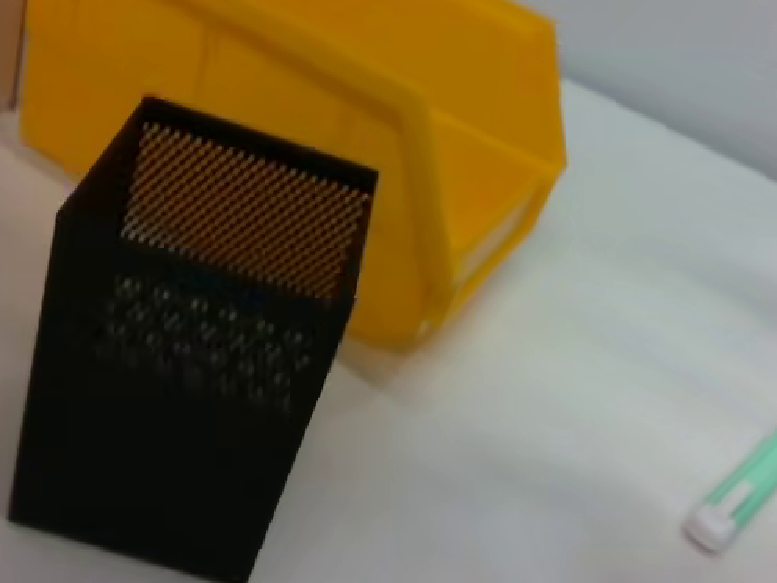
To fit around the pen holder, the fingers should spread 2.7 inches.
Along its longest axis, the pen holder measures 5.0 inches.
